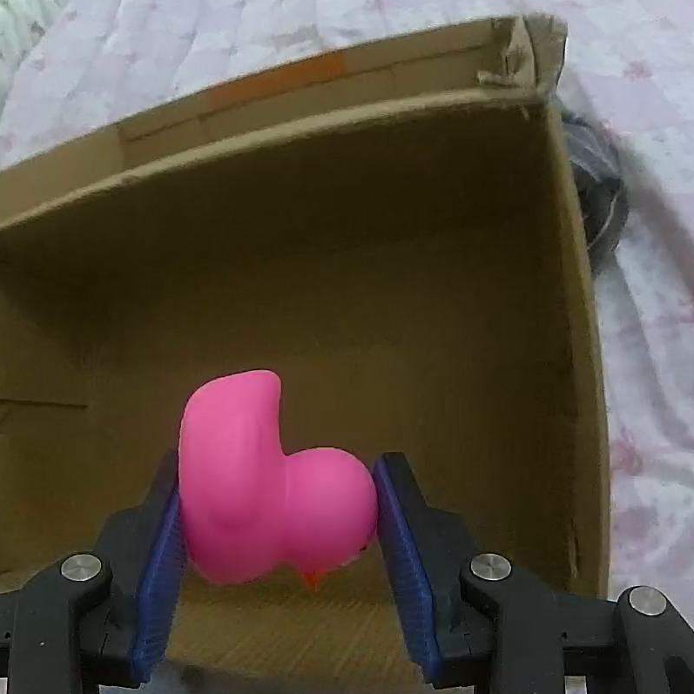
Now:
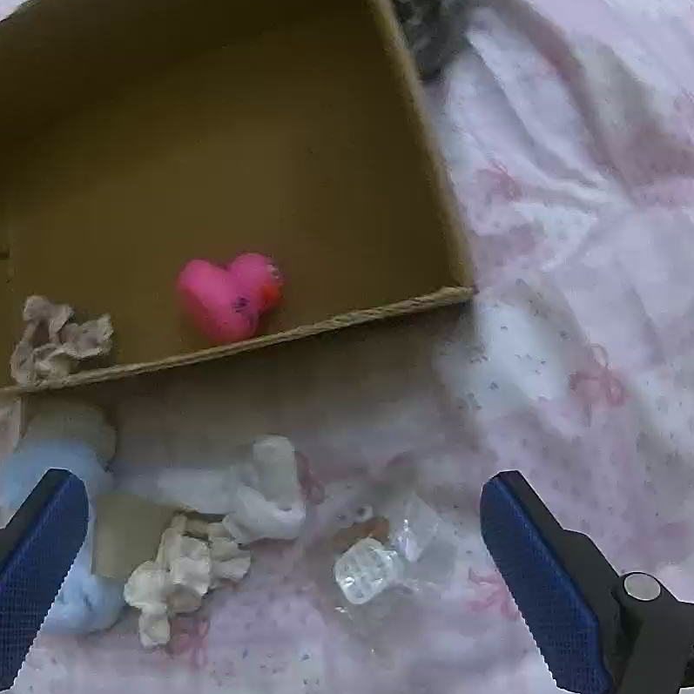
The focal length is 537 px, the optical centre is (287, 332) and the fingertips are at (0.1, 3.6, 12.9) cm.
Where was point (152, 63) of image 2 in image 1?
[275, 240]
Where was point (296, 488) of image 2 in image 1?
out of view
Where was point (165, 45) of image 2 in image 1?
[294, 229]
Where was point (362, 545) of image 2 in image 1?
out of view
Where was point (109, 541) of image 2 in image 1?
out of view
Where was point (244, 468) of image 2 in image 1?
out of view
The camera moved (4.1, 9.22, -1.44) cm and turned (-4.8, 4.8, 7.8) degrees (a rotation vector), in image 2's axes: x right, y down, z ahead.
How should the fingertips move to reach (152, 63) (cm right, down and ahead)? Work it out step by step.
In image 1: (275, 240)
Lens distortion: too large to triangulate
Estimated depth ≈ 28.0 cm
Right of the camera ≈ -7.9 cm
Down from the camera ≈ -15.8 cm
Offset = (right, down, depth) - fingertips = (-7.9, -15.8, 28.0) - (0.1, 3.6, 12.9) = (-8.0, -19.4, 15.1) cm
If I closed now, would that point be between the fingertips? no
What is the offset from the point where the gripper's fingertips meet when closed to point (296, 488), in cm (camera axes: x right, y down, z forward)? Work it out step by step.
In image 1: out of view, so can't triangulate
Estimated depth ≈ 19.5 cm
Right of the camera = (x - centre x) * depth / focal length = (296 - 287) * 19.5 / 537 = 0.3 cm
Down from the camera = (y - centre y) * depth / focal length = (488 - 332) * 19.5 / 537 = 5.7 cm
Offset = (right, down, depth) - fingertips = (0.3, 5.7, 19.5) - (0.1, 3.6, 12.9) = (0.2, 2.1, 6.6) cm
If I closed now, would that point be between the fingertips? no
